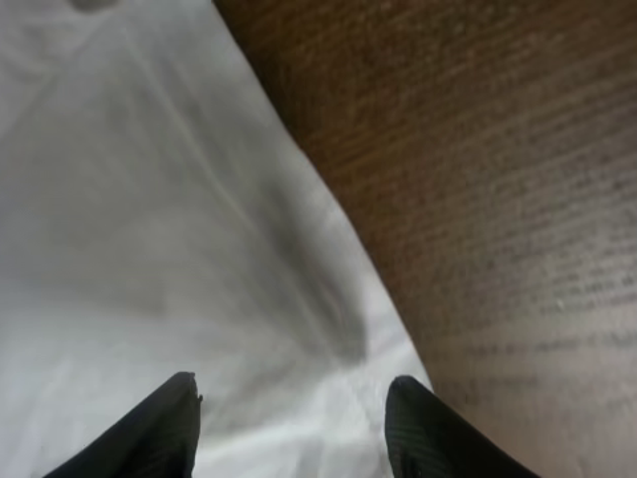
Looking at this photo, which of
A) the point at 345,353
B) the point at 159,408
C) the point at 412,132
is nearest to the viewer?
the point at 159,408

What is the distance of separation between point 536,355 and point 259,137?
0.09 metres

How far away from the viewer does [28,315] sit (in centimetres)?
12.0

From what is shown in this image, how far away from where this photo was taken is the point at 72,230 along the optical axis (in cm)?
11.0

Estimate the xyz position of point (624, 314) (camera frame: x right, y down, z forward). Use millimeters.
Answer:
(74, 18, 108)

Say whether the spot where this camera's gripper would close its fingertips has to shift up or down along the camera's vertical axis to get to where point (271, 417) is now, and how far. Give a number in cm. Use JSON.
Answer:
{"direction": "down", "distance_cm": 1.8}

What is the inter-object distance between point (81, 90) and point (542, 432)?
148 millimetres

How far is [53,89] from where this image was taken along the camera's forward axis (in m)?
0.10

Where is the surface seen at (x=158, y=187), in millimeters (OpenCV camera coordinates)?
(-40, -13, 104)

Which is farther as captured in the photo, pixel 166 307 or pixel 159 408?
pixel 166 307

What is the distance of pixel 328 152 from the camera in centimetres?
9.9

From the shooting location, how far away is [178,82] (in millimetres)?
95

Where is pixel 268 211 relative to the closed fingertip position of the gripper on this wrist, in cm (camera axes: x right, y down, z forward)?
(-0.6, -4.1, 1.0)

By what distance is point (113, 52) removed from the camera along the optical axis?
94mm

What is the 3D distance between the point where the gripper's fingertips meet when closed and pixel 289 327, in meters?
0.02

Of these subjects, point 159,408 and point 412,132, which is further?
point 412,132

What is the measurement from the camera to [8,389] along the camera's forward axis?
13.0 centimetres

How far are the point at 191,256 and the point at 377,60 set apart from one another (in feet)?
0.21

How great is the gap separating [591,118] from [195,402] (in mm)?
105

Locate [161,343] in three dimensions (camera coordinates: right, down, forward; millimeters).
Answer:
(-45, 30, 120)

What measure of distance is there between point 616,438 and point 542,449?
0.02m

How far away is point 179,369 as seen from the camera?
123mm

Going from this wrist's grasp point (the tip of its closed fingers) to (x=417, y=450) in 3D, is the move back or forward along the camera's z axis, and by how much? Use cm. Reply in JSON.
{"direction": "back", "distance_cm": 1.8}

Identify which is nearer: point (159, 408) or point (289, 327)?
point (159, 408)

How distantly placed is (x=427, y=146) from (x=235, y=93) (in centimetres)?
4.5

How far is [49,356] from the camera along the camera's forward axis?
4.90 inches

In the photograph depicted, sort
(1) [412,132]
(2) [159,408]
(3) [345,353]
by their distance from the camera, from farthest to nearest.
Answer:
(3) [345,353] > (1) [412,132] > (2) [159,408]
